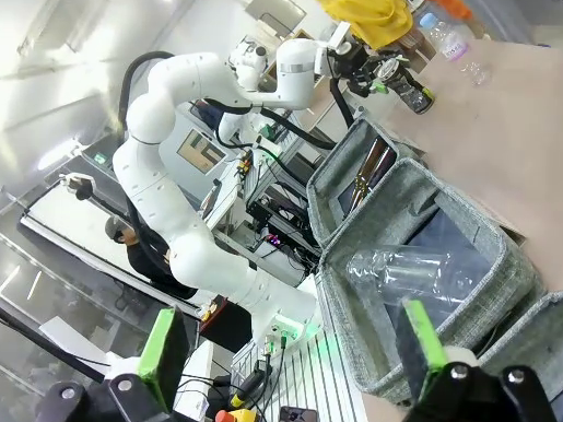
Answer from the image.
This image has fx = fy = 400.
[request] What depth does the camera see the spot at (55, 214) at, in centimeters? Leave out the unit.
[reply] 373.4
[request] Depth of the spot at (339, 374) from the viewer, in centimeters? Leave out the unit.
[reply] 77.3
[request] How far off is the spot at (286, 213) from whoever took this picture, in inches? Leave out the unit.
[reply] 92.5
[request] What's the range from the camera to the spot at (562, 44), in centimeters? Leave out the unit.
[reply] 173.2
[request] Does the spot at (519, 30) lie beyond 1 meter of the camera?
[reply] Yes
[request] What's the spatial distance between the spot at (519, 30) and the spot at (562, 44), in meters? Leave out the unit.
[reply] 0.281
